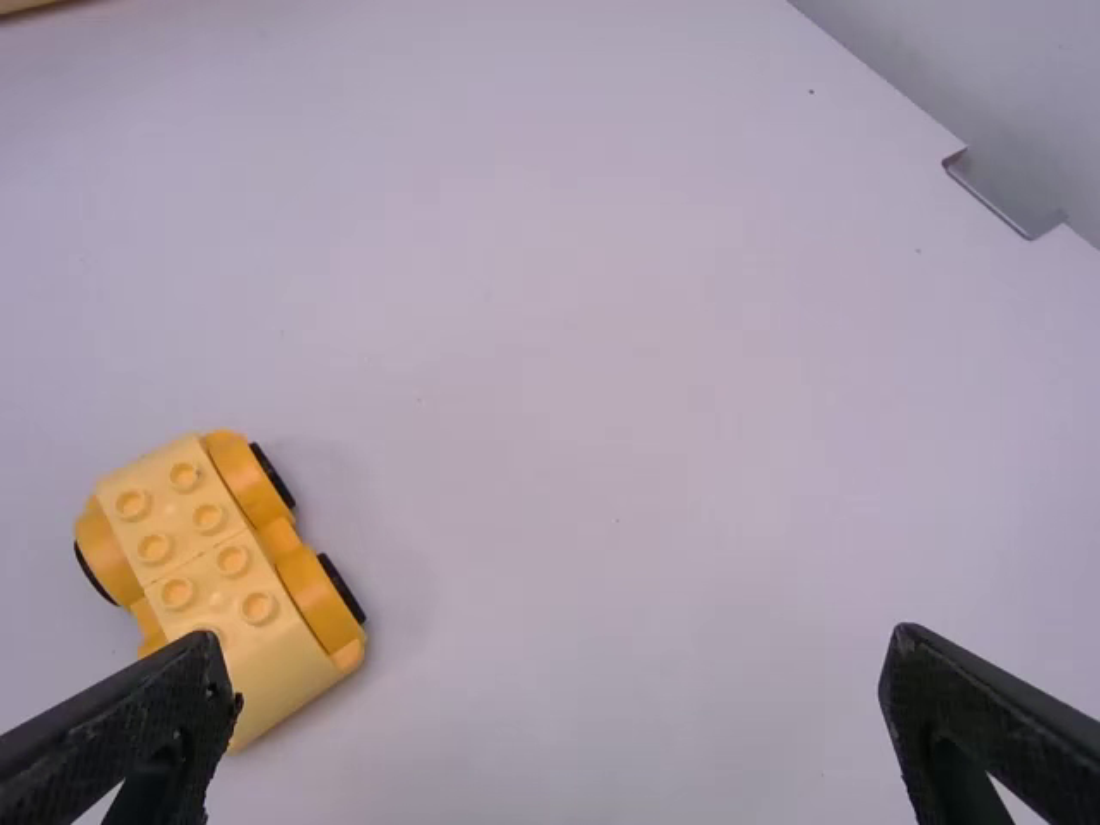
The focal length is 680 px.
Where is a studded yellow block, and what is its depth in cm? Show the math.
Pixel: (189, 542)
Endpoints: (139, 461), (298, 706)
Apparent span = √((298 - 139)² + (706 - 461)²) = 292 px
Physical span ≈ 8.7 cm
Distance from the camera = focal length × physical span / apparent span = 680 × 8.7 / 292 = 20.3 cm
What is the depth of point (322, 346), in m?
0.27
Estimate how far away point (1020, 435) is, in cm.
28.9
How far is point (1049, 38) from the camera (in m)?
0.35
